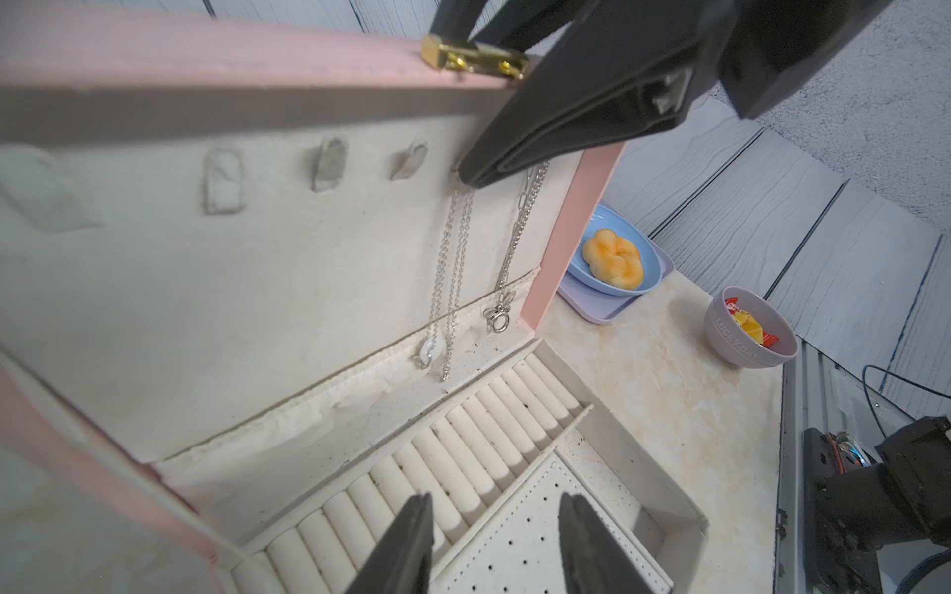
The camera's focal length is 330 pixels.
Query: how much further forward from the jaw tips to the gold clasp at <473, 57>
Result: 64 mm
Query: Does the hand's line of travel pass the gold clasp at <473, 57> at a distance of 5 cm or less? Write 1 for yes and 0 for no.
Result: 0
